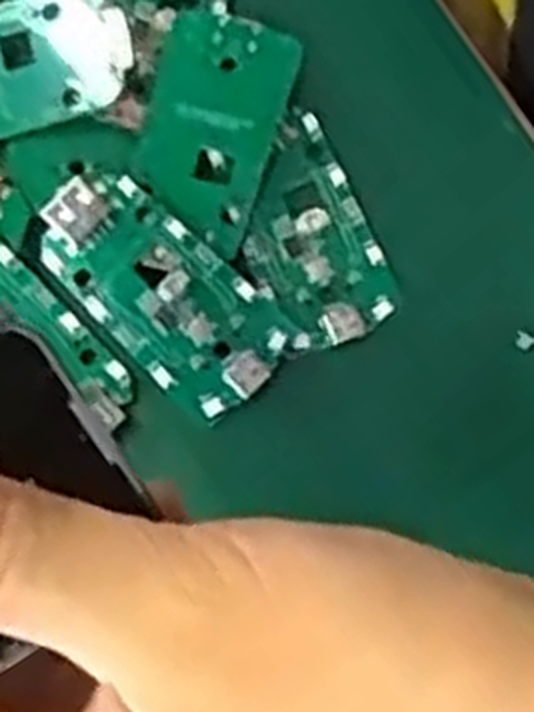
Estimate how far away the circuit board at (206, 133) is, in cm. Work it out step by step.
Edges: (258, 21), (189, 226)
Actual size ≈ 5.2 cm
Size in pixels = √((258 − 189)² + (226 − 21)²) = 216 px
Focal length ≈ 1300 px
Depth = focal length × actual size / size in pixels = 1300 × 5.2 / 216 = 31.3 cm
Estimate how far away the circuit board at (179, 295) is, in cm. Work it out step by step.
Edges: (56, 188), (258, 390)
Actual size ≈ 6.7 cm
Size in pixels = √((258 − 56)² + (390 − 188)²) = 286 px
Depth = focal length × actual size / size in pixels = 1300 × 6.7 / 286 = 30.5 cm
